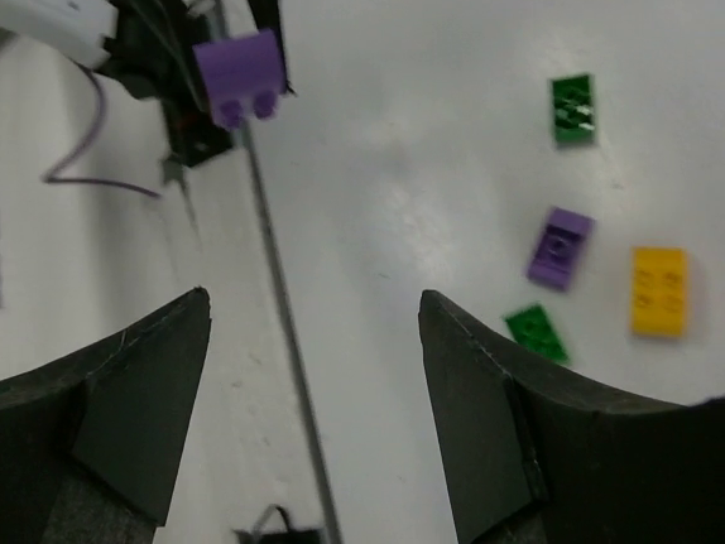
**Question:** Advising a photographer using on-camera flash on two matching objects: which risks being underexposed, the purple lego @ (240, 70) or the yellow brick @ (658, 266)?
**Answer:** the yellow brick

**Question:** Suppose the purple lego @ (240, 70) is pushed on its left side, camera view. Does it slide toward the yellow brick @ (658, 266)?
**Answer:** yes

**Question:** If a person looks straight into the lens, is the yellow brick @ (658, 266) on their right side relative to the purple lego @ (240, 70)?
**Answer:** no

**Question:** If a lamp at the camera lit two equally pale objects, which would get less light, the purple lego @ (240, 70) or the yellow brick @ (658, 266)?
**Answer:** the yellow brick

